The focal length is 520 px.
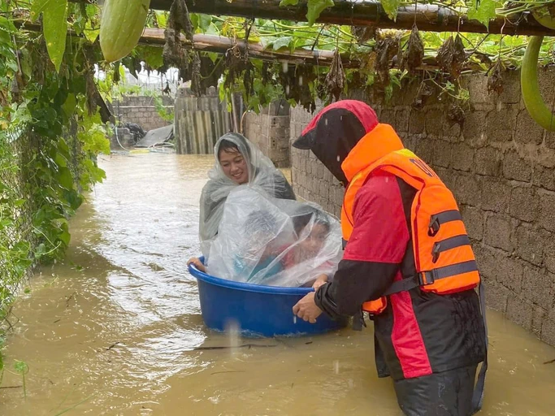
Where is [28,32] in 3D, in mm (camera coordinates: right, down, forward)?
(-1755, -1232, 3630)

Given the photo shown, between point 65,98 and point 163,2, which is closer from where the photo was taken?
point 163,2

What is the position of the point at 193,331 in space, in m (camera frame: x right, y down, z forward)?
(-0.58, 0.86, 3.61)

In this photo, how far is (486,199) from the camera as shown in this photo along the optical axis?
12.2ft

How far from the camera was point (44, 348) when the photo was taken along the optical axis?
3.26 metres

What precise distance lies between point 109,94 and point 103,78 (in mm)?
347

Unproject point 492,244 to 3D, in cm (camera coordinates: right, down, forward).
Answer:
(150, 25, 366)

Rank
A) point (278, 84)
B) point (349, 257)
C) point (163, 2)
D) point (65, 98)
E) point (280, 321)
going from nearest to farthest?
point (163, 2) → point (349, 257) → point (280, 321) → point (65, 98) → point (278, 84)

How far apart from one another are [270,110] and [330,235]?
8.59 meters

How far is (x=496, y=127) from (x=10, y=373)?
3.41 m

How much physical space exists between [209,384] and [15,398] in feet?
3.25

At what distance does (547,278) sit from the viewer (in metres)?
3.12

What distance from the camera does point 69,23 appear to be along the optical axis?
336cm

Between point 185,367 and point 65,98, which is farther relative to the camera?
point 65,98

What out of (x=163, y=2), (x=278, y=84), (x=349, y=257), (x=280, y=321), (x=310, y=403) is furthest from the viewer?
(x=278, y=84)

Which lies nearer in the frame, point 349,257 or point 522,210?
point 349,257

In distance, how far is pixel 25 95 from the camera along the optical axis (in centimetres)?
416

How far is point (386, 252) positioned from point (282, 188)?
1.84 meters

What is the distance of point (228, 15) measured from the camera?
205cm

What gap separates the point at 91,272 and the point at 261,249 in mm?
2282

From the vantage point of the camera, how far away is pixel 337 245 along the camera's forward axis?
3.39 m

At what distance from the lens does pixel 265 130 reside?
12.2 metres

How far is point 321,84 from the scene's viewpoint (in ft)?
14.0
